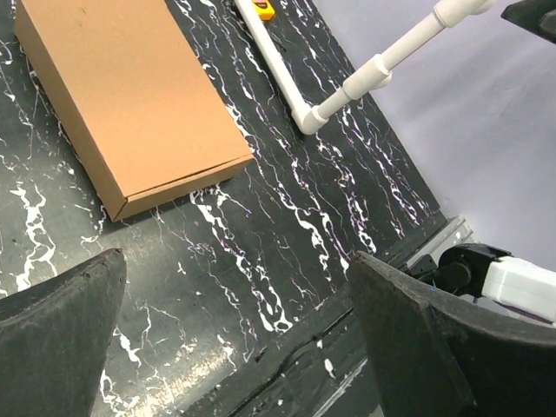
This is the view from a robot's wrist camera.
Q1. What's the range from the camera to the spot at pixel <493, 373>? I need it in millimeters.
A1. approximately 67 millimeters

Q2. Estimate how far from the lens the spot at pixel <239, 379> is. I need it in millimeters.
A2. approximately 421 millimeters

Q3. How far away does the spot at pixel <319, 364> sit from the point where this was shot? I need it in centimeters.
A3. approximately 49.4 centimeters

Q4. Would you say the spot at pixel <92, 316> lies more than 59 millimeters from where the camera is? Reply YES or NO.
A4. YES

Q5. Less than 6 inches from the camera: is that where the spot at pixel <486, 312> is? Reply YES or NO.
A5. YES

